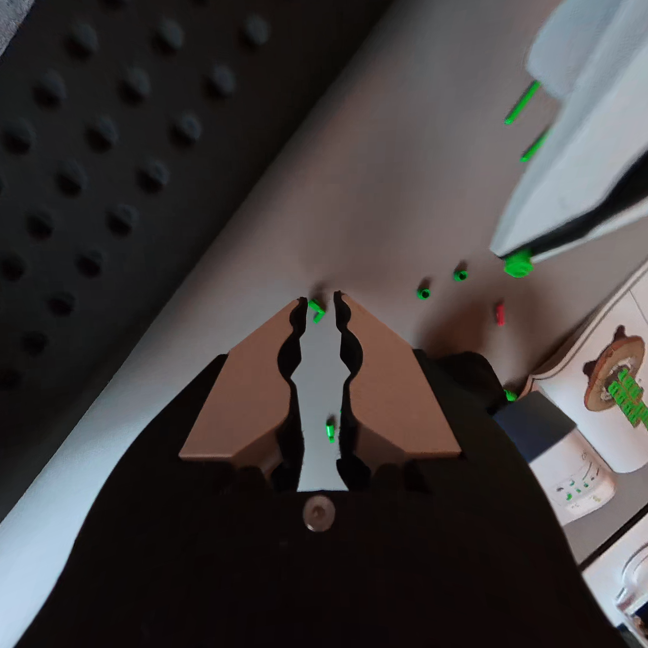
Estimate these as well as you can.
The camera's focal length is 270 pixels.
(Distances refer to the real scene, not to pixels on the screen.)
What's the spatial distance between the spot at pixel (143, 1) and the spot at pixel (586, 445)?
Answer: 413 mm
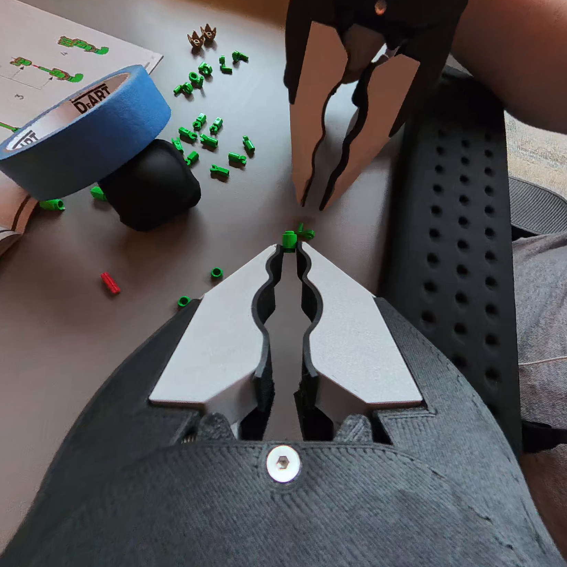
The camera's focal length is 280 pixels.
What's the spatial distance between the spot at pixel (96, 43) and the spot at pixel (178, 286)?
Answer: 237 mm
